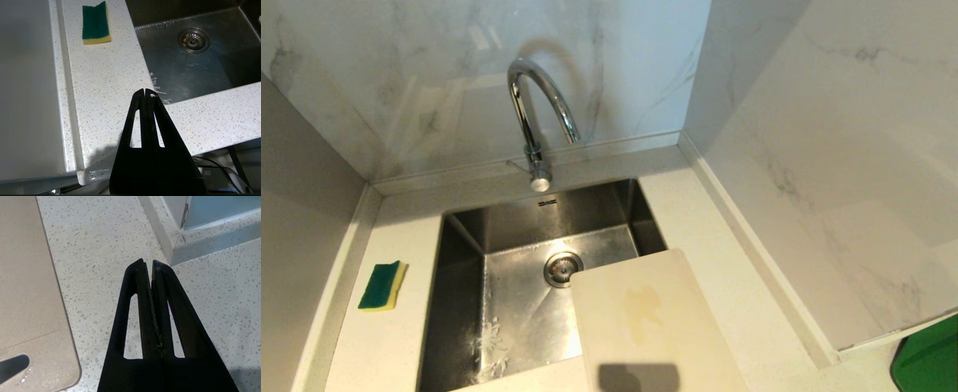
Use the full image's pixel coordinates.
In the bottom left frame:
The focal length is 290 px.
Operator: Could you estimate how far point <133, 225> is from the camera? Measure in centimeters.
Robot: 37.0 centimeters
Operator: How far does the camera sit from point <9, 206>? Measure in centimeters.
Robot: 38.6 centimeters
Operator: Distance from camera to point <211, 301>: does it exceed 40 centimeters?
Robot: No
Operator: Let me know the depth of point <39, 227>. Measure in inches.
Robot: 14.6 inches
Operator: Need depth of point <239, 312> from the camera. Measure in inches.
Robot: 12.7 inches
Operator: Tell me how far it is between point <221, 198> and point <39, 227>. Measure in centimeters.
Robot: 22.6 centimeters
